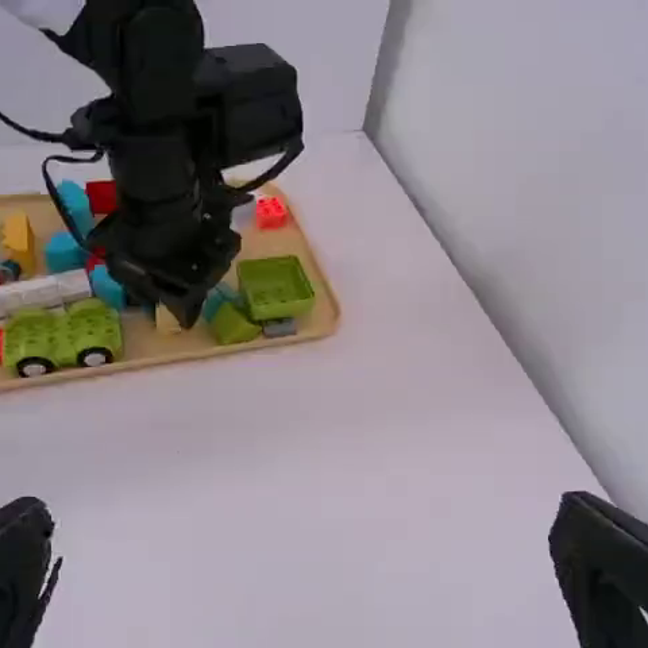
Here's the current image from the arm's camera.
[INFO] the wooden tray located at (138, 363) lateral position vs fingertips: 14.6 cm to the left
[INFO] range to the green brick located at (274, 286) from gripper tips: 42.6 cm
[INFO] the wooden tray located at (138, 363) distance along gripper axis: 33.6 cm
